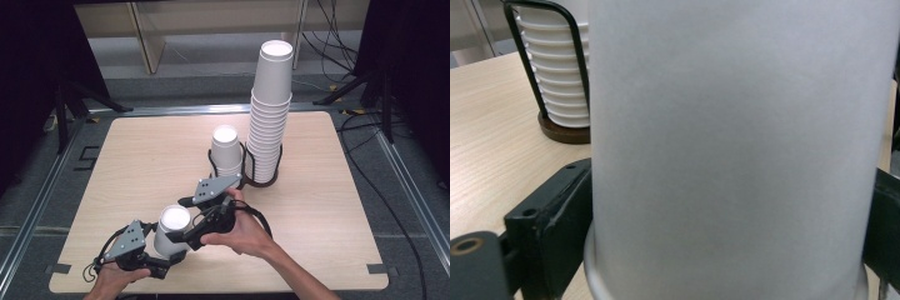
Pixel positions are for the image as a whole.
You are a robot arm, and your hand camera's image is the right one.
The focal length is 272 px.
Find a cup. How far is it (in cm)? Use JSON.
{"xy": [734, 150], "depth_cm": 4.9}
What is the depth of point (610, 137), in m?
0.06
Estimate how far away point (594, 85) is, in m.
0.06
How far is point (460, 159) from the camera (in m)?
0.25
